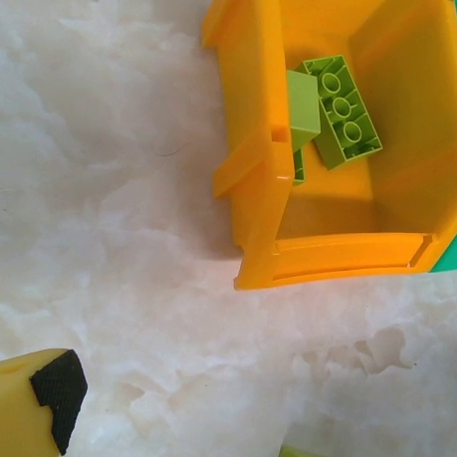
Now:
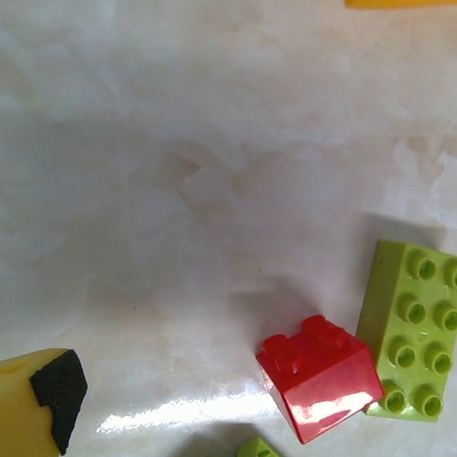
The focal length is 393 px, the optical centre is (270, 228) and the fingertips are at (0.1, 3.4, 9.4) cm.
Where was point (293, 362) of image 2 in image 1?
out of view
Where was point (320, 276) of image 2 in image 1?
out of view
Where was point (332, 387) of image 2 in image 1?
out of view
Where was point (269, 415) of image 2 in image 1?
out of view
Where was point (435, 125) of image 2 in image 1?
[322, 342]
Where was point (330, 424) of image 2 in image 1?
out of view
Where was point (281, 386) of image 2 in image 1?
out of view
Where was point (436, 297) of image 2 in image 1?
out of view
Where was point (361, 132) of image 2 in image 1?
[268, 353]
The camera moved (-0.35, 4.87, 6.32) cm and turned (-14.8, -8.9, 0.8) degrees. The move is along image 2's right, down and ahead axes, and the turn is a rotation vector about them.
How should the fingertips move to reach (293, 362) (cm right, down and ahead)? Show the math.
Same point in image 1: out of view, so can't triangulate
Depth ~ 12.4 cm
Right of the camera = (x - centre x) * depth / focal length = (293 - 270) * 12.4 / 393 = 0.7 cm
Down from the camera = (y - centre y) * depth / focal length = (362 - 228) * 12.4 / 393 = 4.2 cm
From the fingertips = (right, down, depth) - fingertips = (0.7, 4.2, 12.4) - (0.1, 3.4, 9.4) = (0.6, 0.8, 3.0) cm
Between the fingers? no
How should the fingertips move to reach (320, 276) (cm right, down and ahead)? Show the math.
Same point in image 1: out of view, so can't triangulate
Depth ~ 15.2 cm
Right of the camera = (x - centre x) * depth / focal length = (320 - 270) * 15.2 / 393 = 1.9 cm
Down from the camera = (y - centre y) * depth / focal length = (276 - 228) * 15.2 / 393 = 1.9 cm
From the fingertips = (right, down, depth) - fingertips = (1.9, 1.9, 15.2) - (0.1, 3.4, 9.4) = (1.8, -1.5, 5.8) cm
Between the fingers? no
